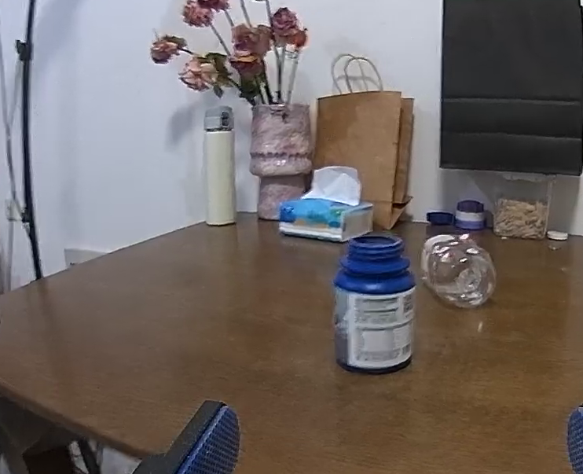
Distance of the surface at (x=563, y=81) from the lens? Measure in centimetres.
67

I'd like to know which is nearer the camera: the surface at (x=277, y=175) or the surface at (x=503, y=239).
surface at (x=503, y=239)

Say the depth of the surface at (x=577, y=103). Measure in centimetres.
67

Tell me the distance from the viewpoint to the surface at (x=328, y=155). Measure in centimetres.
98

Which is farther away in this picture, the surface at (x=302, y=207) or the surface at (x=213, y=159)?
surface at (x=213, y=159)

